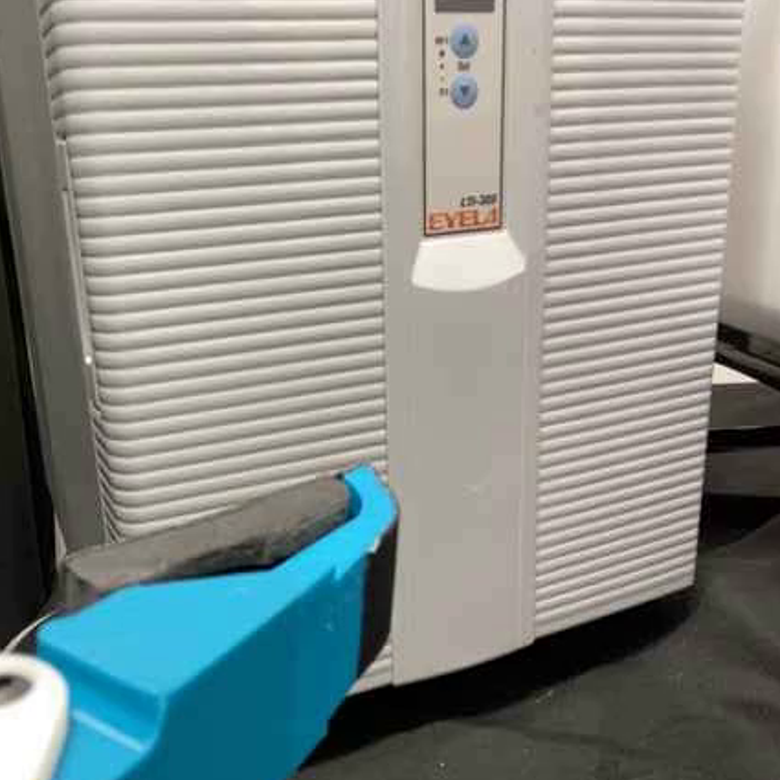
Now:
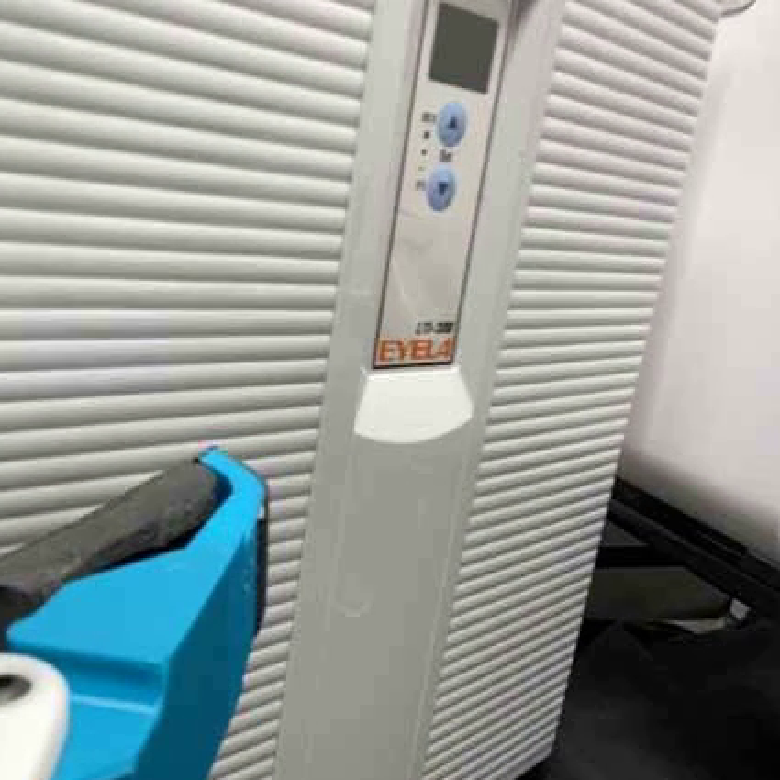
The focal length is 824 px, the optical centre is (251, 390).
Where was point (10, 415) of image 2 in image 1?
[157, 279]
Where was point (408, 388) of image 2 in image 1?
[460, 249]
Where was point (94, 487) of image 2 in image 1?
[218, 325]
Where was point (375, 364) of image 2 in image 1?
[426, 232]
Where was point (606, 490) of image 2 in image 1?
[708, 336]
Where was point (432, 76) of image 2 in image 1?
[439, 9]
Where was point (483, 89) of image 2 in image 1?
[490, 8]
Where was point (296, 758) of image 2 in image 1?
[406, 536]
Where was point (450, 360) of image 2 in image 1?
[498, 225]
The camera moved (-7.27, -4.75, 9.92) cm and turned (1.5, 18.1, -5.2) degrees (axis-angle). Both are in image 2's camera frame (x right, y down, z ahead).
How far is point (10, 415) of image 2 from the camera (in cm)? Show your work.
Match in image 1: (157, 279)
Lens distortion: small
Corrected for the turn = (157, 279) rotated by (-1.5, -18.1, 5.2) degrees = (-114, 271)
Parallax in y = 271 - 415 = -144 px
Pixels from centre = 271 - 390 = -119 px
Depth = (focal length · move down - pixels from centre · move ahead) / parallax = (824 · (-4.75) - (-119) · 9.92) / (-144) = (-3914 - (-1180.48)) / (-144) = -2733.52 / (-144) = 19.0 cm
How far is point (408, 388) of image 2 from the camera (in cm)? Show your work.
Match in image 1: (460, 249)
Lens distortion: small
Corrected for the turn = (460, 249) rotated by (-1.5, -18.1, 5.2) degrees = (206, 282)
Parallax in x = 206 - 408 = -202 px
Pixels from centre = 206 - 251 = -45 px
Depth = (focal length · move right - pixels from centre · move ahead) / parallax = (824 · (-7.27) - (-45) · 9.92) / (-202) = (-5990.48 - (-446.4)) / (-202) = -5544.08 / (-202) = 27.4 cm
